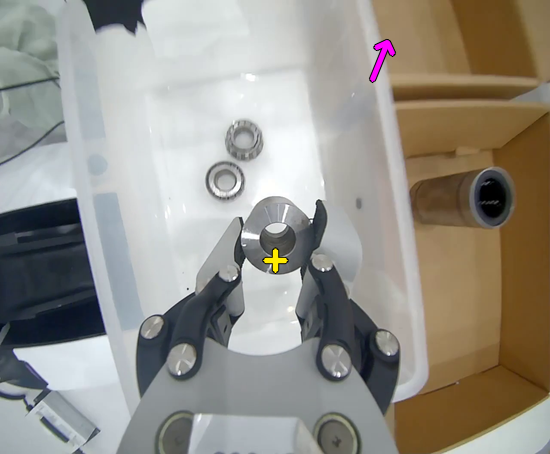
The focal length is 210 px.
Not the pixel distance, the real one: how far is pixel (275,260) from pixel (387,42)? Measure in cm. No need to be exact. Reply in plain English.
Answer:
Between pixel (275,260) and pixel (387,42), the distance is 28 centimetres.
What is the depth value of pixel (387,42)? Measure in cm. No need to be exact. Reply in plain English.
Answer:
Pixel (387,42) lies at roughly 21 centimetres from the camera.
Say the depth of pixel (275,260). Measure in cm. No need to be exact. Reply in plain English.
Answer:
Along the camera's viewing axis, pixel (275,260) is 11 centimetres out.
